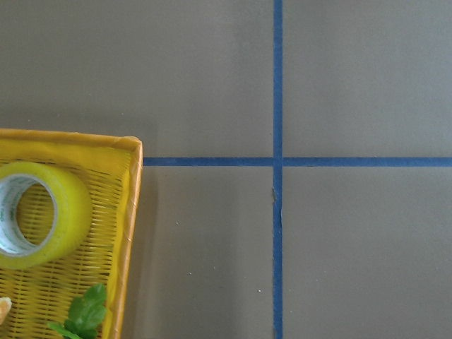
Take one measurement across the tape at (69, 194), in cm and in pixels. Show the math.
True size ≈ 9.7 cm
Opposite edges: (45, 165), (45, 262)
Apparent size = 262 - 165 = 97 px
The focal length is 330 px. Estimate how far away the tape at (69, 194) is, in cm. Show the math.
Distance = focal length * true size / apparent size = 330 * 9.7 / 97 = 33.0 cm
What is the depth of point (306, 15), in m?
0.373
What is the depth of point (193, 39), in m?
0.385
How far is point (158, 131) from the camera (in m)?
0.380
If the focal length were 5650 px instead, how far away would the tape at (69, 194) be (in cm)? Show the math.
Distance = focal length * true size / apparent size = 5650 * 9.7 / 97 = 565.0 cm
